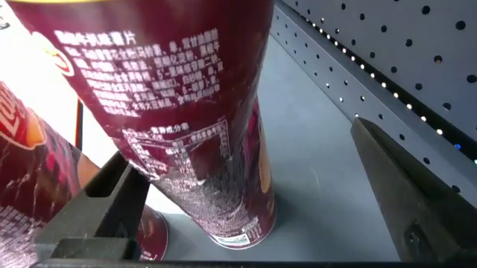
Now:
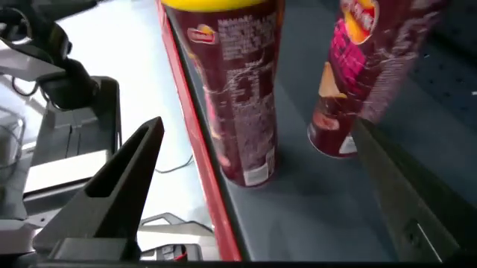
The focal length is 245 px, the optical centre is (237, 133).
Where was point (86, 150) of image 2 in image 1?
out of view
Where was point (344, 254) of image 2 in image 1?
out of view
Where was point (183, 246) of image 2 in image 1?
out of view
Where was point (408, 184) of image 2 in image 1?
on the gripper
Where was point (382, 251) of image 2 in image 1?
out of view
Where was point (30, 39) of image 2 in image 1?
out of view
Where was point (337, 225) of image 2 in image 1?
out of view
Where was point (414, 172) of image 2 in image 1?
on the gripper
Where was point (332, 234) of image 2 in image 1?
out of view
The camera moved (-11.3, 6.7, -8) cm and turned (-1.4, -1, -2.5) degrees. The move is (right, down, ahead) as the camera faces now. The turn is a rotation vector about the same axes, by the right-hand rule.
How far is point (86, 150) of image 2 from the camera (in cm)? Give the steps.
In image 1: out of view, so can't triangulate
Estimated depth ≈ 44.0 cm
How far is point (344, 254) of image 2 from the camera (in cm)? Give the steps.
In image 1: out of view, so can't triangulate
Estimated depth ≈ 23.3 cm
